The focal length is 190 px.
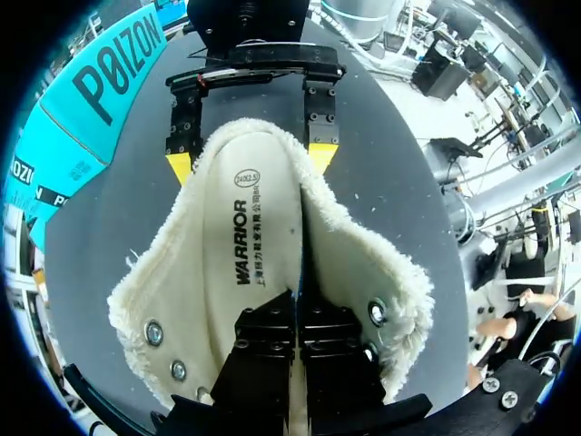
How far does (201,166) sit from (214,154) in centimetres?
1.3

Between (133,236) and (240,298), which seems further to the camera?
(133,236)

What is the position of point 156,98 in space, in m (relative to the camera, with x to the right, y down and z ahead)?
(-0.191, -0.171, 0.169)

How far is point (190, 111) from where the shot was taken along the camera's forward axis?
0.103 meters

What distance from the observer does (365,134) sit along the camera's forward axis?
17.6 centimetres

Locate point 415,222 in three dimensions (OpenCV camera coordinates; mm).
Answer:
(114, -1, 159)

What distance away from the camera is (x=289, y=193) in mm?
112

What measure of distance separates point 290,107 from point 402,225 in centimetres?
16.1

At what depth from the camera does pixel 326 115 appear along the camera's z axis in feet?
0.378

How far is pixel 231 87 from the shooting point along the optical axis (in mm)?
178

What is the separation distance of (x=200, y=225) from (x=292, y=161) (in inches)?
2.65

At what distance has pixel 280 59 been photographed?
0.093 meters

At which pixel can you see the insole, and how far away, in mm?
(245, 236), 109 mm

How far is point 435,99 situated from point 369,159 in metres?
2.229

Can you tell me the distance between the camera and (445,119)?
4.101 feet

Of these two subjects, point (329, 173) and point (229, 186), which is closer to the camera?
point (229, 186)

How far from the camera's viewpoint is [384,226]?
0.504 feet
